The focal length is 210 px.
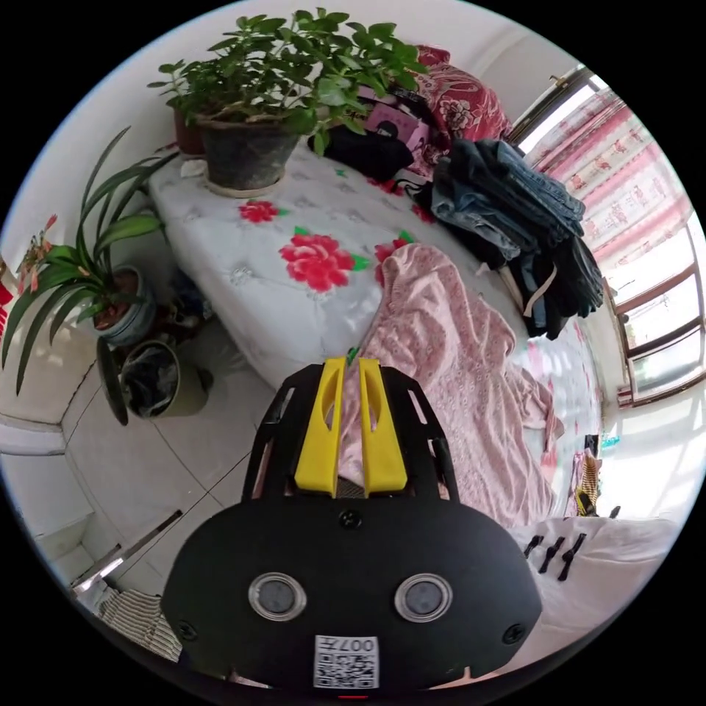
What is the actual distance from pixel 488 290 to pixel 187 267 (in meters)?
0.797

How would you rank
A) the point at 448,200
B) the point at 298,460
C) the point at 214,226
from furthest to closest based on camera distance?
the point at 448,200 > the point at 214,226 > the point at 298,460

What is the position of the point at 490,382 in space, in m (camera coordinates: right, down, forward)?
(0.314, 0.053, 0.422)

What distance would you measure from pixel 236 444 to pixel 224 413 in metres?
0.182

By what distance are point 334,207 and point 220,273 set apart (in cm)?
30.9

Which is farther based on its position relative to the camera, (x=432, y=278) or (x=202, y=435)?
(x=202, y=435)

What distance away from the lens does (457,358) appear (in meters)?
0.387

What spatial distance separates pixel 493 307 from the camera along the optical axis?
0.547m

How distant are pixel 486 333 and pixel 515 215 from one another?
1.263ft

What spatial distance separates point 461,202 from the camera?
0.415 m

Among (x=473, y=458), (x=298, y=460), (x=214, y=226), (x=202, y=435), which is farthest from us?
(x=202, y=435)

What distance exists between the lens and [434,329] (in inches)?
13.97

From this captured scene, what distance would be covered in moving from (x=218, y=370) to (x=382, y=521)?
125.8 cm

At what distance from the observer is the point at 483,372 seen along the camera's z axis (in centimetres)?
41.7

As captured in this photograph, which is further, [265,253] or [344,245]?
[344,245]

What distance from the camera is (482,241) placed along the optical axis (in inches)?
19.73

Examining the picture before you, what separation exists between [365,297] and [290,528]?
36.7cm

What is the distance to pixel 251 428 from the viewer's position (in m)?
1.019

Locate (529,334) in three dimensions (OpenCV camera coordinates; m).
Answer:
(0.657, -0.094, 0.612)

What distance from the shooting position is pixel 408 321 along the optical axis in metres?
0.355

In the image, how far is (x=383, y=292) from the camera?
15.43 inches

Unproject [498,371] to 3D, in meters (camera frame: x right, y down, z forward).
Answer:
(0.347, 0.030, 0.434)
